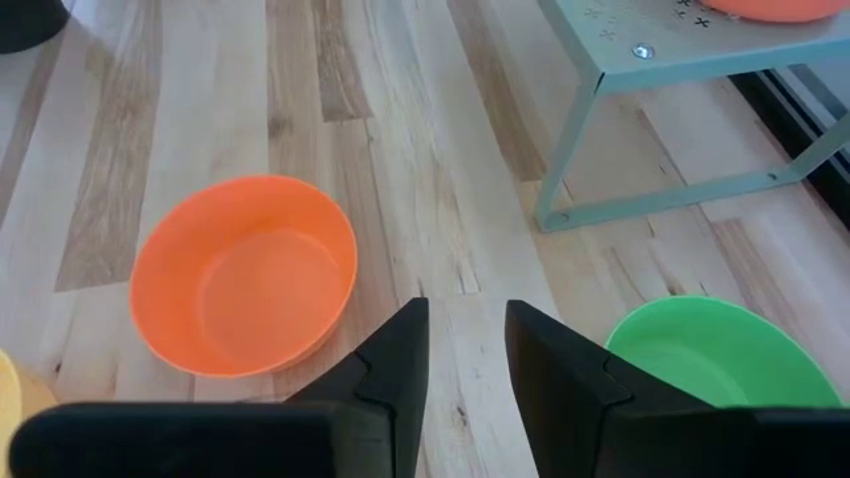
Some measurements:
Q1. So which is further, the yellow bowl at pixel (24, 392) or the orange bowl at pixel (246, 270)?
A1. orange bowl

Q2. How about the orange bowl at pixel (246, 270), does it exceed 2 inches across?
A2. yes

